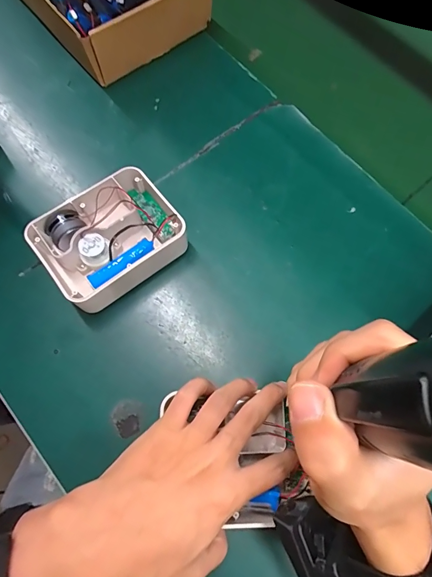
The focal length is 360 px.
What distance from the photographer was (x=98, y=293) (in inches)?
12.89

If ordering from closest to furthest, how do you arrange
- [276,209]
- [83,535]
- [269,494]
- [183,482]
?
[83,535] < [183,482] < [269,494] < [276,209]

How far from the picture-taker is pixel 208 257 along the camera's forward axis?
379 mm

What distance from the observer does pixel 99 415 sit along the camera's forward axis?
0.331 meters

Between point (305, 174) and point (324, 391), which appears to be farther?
point (305, 174)

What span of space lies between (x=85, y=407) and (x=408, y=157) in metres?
0.501

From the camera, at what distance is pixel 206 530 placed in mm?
234

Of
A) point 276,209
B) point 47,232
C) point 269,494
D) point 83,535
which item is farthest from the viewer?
point 276,209

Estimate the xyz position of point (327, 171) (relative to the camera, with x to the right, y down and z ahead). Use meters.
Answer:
(0.132, -0.137, 0.411)

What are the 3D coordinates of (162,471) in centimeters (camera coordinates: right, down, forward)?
(-3.5, 12.5, 24.5)

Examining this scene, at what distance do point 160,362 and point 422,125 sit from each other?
1.494ft

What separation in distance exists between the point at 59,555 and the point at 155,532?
0.177 feet

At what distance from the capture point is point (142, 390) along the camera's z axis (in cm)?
34.1

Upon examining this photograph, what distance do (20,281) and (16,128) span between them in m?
0.184

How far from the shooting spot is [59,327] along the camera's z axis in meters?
0.363

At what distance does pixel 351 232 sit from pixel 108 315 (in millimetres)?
277

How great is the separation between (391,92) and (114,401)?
1.677 feet

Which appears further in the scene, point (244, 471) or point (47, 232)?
point (47, 232)

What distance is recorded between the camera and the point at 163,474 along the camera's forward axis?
9.61 inches

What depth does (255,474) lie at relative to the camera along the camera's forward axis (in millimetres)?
256

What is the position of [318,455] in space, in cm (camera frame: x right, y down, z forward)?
(3.7, 6.0, 12.6)

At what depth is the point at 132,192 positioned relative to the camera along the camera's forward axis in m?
0.382
